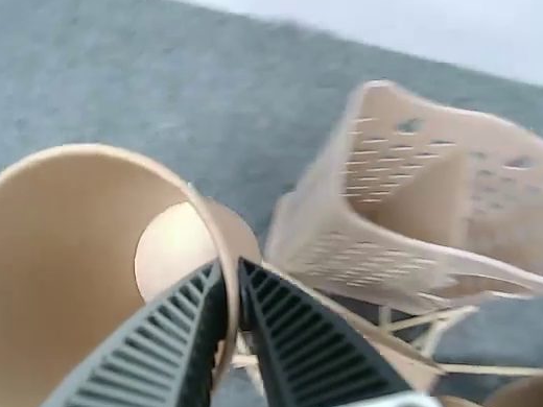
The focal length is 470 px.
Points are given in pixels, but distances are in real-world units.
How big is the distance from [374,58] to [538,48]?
14.6cm

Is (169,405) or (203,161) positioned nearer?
(169,405)

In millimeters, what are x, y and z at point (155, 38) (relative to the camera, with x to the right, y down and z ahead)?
(-90, -128, 371)

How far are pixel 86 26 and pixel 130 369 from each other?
0.34 metres

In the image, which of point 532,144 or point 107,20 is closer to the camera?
point 532,144

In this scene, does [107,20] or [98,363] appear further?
[107,20]

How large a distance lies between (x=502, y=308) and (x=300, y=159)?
0.616 ft

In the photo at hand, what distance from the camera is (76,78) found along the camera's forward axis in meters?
0.35

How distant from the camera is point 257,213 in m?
0.35

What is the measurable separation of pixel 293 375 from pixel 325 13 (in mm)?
382

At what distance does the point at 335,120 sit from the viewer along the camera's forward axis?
37.9 centimetres

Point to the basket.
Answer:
[447, 224]

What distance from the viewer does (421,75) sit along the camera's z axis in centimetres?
39.9

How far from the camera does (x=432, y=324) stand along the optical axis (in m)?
0.34

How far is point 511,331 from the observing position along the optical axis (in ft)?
1.13

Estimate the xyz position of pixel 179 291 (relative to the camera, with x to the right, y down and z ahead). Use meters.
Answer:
(-0.022, 0.021, 0.113)

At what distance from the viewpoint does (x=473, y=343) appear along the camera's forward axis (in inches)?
13.32

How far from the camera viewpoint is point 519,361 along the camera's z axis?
1.114 feet

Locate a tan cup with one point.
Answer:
(41,265)
